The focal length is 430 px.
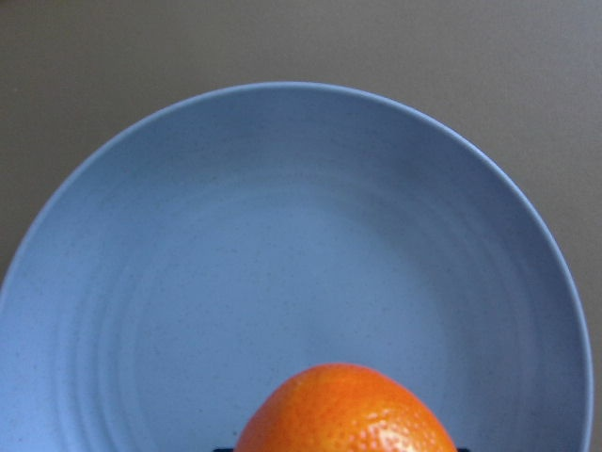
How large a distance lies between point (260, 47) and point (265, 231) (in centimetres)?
9.0

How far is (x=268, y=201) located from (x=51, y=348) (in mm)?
108

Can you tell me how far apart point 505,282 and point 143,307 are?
0.514ft

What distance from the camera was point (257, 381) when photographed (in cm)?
18.7

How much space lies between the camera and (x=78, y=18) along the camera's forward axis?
0.211 m

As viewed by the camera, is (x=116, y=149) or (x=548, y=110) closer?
(x=116, y=149)

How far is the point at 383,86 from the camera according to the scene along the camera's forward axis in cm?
20.7

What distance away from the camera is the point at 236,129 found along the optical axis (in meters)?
0.185

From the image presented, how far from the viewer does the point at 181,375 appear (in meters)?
0.188

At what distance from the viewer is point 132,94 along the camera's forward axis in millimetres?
208

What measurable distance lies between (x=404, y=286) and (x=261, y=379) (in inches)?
2.93

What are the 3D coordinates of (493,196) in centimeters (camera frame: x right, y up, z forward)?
(8.2, 1.2, 18.6)

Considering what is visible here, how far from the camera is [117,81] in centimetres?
20.8

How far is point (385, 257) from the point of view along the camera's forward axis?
192mm

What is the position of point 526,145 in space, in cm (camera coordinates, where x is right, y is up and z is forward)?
(10.6, 3.7, 20.3)

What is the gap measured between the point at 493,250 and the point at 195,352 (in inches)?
5.35

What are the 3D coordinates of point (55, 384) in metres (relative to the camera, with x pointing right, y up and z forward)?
(-0.100, -0.065, 0.177)

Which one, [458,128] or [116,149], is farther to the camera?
[458,128]

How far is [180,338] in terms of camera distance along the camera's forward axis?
0.189m
